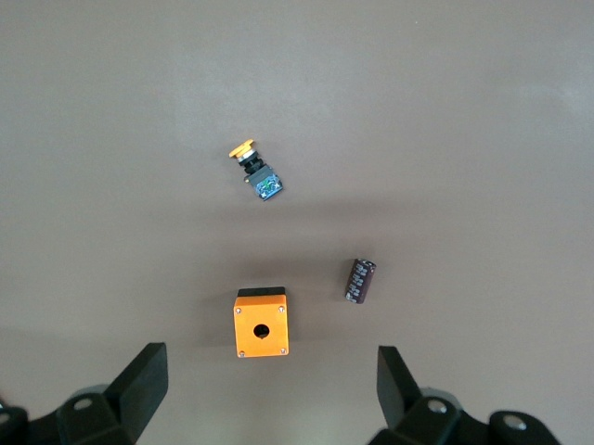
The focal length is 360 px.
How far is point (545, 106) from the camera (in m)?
0.511
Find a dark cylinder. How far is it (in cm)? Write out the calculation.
Position in the image: (364, 269)
Edge pixels: (352, 301), (366, 259)
Size in the image = sqrt((366 - 352)^2 + (301 - 259)^2) = 44 px
Physical size: about 6.8 cm
Depth = focal length * physical size / size in the image = 360 * 6.8 / 44 = 55.6 cm
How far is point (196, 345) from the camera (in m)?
0.561
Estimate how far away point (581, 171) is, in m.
0.535
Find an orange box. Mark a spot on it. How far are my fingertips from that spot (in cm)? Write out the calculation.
Where the fingertips would meet: pixel (275, 354), depth: about 16.4 cm
Orange box: pixel (261, 308), depth: about 49.3 cm
Forward = object depth - fingertip depth = 49.3 - 16.4 = 32.9 cm
Right of the fingertips: about -4.2 cm
Down from the fingertips: about 5.6 cm
Total distance = sqrt(forward^2 + right^2 + down^2) = sqrt(32.9^2 + (-4.2)^2 + 5.6^2) = 33.6 cm
